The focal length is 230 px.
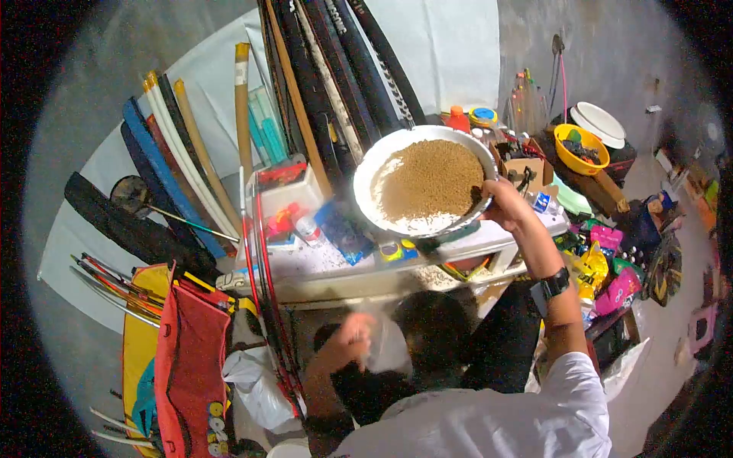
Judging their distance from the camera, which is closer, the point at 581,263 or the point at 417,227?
the point at 417,227

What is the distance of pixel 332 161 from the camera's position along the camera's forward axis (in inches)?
31.85

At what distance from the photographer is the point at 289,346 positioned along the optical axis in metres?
0.735

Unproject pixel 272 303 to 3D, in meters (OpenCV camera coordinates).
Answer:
(-0.382, 0.281, 0.739)

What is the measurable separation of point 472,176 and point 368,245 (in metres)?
0.430

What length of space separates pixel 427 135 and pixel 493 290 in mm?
820

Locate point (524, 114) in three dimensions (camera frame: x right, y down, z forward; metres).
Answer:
(0.745, -0.565, 0.935)

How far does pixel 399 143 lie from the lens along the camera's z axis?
490 mm

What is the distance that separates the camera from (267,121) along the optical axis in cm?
90.5

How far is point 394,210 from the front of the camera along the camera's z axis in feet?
1.404

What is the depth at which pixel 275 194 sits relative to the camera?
31.15 inches

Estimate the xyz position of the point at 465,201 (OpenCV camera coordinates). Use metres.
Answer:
(0.151, -0.040, 0.391)

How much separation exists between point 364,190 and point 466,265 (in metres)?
0.609

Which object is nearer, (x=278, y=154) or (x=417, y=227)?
(x=417, y=227)

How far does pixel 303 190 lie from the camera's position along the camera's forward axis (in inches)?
30.57

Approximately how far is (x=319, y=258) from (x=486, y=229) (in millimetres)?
552

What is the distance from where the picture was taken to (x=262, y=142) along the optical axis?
0.994 m

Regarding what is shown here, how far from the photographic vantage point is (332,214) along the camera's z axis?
2.630ft

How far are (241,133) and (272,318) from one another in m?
0.833

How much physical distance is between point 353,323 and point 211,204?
1.137 meters
